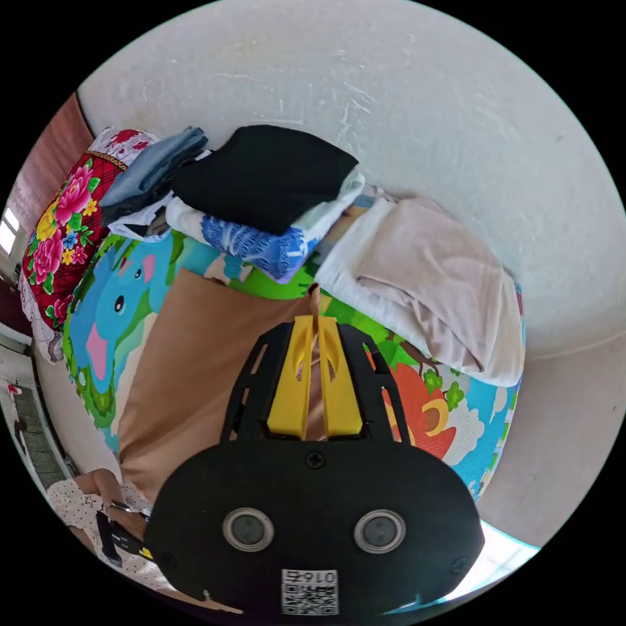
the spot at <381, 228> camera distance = 35.7 cm.
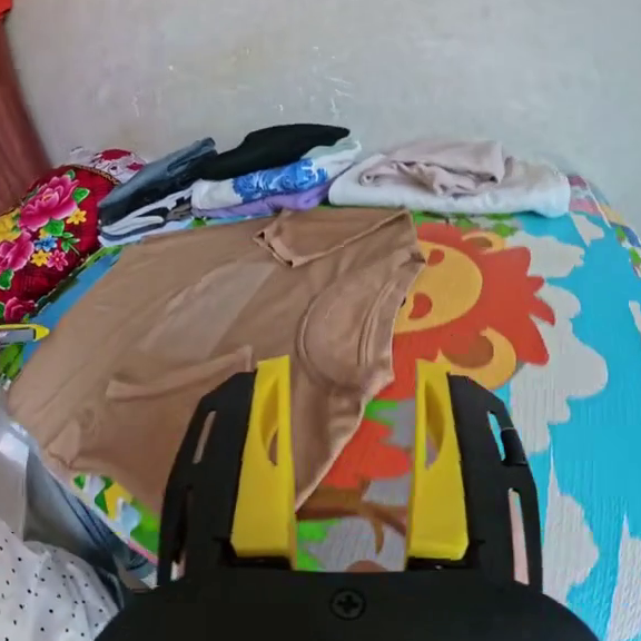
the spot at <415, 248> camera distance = 50.4 cm.
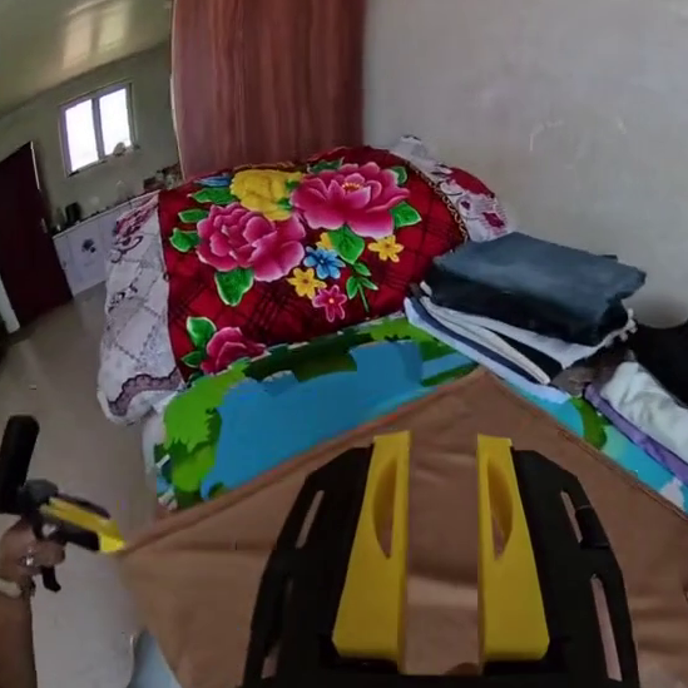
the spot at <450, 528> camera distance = 36.4 cm.
